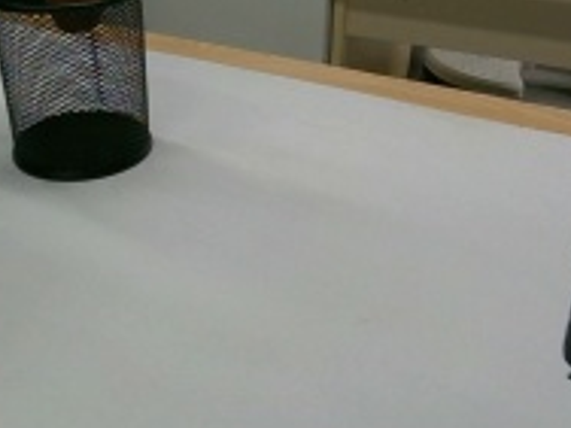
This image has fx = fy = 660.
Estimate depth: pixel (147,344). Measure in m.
approximately 0.249 m

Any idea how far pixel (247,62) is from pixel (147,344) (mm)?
approximately 373 mm

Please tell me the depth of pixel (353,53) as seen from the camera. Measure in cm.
approximately 167.9 cm

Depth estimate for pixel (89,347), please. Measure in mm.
approximately 246 mm

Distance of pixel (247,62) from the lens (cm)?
approximately 57.3 cm

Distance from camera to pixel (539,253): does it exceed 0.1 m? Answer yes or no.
yes

